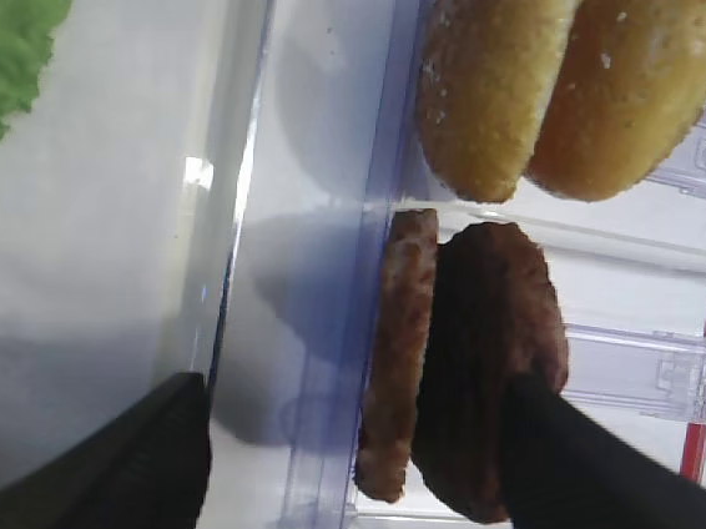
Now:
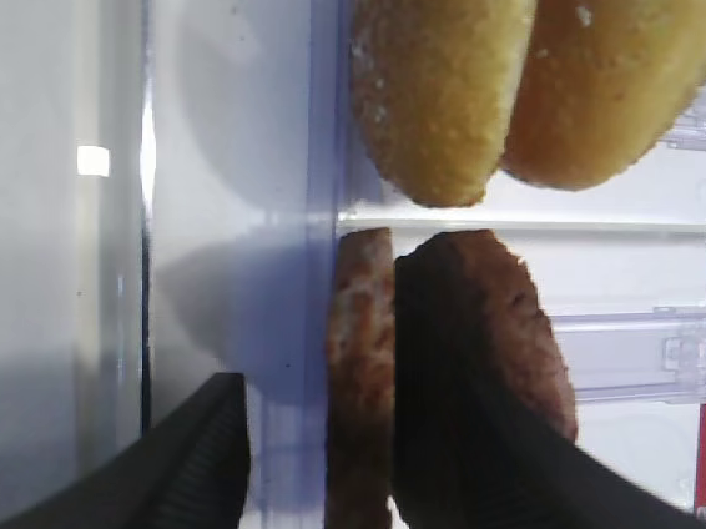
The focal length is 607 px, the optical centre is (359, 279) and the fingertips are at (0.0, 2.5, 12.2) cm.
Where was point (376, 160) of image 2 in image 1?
[430, 156]
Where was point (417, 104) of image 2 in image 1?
[470, 110]
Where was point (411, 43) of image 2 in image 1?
[471, 63]
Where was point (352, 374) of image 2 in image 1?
[400, 300]
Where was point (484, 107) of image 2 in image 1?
[521, 116]
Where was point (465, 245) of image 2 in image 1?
[495, 230]
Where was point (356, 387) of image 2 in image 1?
[402, 309]
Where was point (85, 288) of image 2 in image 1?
[181, 233]
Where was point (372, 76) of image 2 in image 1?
[437, 87]
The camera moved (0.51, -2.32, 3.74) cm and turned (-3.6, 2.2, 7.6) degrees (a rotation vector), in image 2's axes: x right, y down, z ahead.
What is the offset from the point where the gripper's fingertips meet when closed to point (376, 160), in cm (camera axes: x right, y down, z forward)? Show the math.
Same point in image 1: (430, 156)
Lens distortion: small
Without the rotation = (430, 156) rotated by (3.6, -2.2, -7.6) degrees = (388, 109)
Shift in y = 109 - 160 = -51 px
Pixels from centre = 109 - 279 = -170 px
Depth = (focal length * move down - pixels from centre * move ahead) / shift = (607 * (-2.32) - (-170) * 3.74) / (-51) = (-1408.24 - (-635.8)) / (-51) = -772.44 / (-51) = 15.1 cm
Right of the camera = (x - centre x) * depth / focal length = (376 - 359) * 15.1 / 607 = 0.4 cm
Down from the camera = (y - centre y) * depth / focal length = (160 - 279) * 15.1 / 607 = -3.0 cm
From the fingertips = (right, down, depth) - fingertips = (0.4, -3.0, 15.1) - (0.0, 2.5, 12.2) = (0.4, -5.5, 2.9) cm
Between the fingers? no
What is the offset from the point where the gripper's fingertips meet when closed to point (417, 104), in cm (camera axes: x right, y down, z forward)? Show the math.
Same point in image 1: (470, 110)
Lens distortion: small
Without the rotation = (470, 110) rotated by (3.6, -2.2, -7.6) degrees = (422, 57)
Shift in y = 57 - 104 = -47 px
Pixels from centre = 57 - 279 = -222 px
Depth = (focal length * move down - pixels from centre * move ahead) / shift = (607 * (-2.32) - (-222) * 3.74) / (-47) = (-1408.24 - (-830.28)) / (-47) = -577.96 / (-47) = 12.3 cm
Right of the camera = (x - centre x) * depth / focal length = (417 - 359) * 12.3 / 607 = 1.2 cm
Down from the camera = (y - centre y) * depth / focal length = (104 - 279) * 12.3 / 607 = -3.5 cm
From the fingertips = (right, down, depth) - fingertips = (1.2, -3.5, 12.3) - (0.0, 2.5, 12.2) = (1.2, -6.0, 0.1) cm
Between the fingers? no
